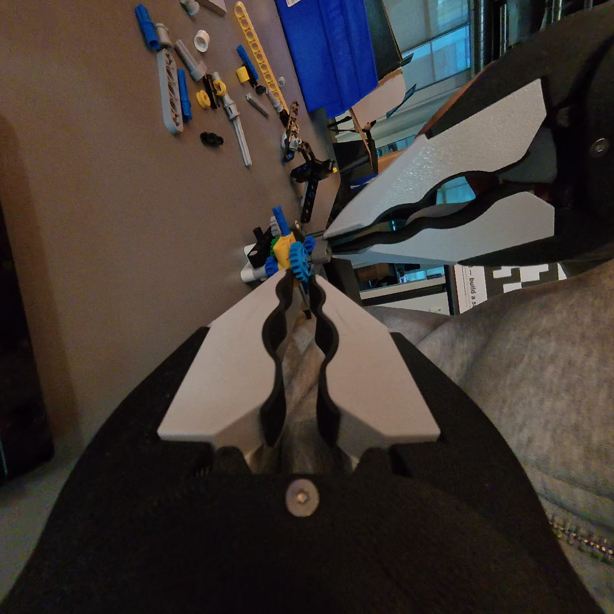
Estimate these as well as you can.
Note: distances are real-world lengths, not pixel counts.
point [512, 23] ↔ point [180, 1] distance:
5618mm
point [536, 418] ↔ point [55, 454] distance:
175mm
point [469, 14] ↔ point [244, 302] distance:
6547mm
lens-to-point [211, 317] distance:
130mm
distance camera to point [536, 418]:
129mm
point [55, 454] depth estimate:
68mm
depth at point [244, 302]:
108mm
